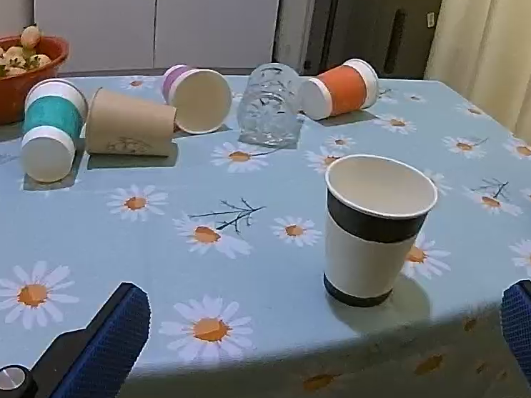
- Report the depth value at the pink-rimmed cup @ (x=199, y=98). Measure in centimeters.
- 47.8 centimeters
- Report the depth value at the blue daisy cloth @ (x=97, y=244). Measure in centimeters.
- 31.1 centimeters
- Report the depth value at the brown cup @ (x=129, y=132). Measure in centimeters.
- 39.9 centimeters
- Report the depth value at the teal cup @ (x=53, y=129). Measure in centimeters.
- 34.6 centimeters
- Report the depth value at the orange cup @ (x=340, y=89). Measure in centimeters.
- 56.3 centimeters
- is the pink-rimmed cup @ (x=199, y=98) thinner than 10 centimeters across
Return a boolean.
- true
